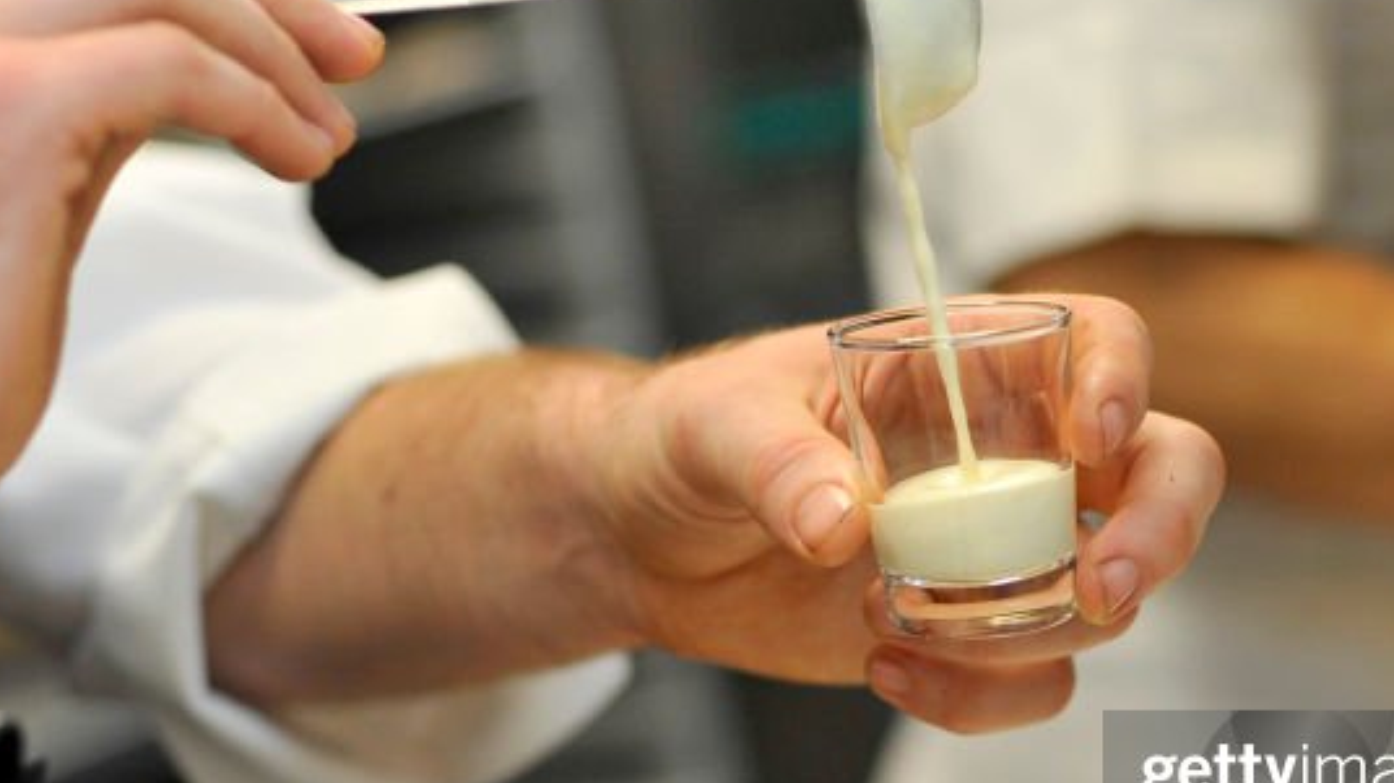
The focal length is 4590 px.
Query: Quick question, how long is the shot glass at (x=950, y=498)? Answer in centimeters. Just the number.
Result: 6.6
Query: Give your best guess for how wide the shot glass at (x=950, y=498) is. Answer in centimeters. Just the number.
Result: 4.1
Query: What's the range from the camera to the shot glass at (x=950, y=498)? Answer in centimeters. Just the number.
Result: 89.7
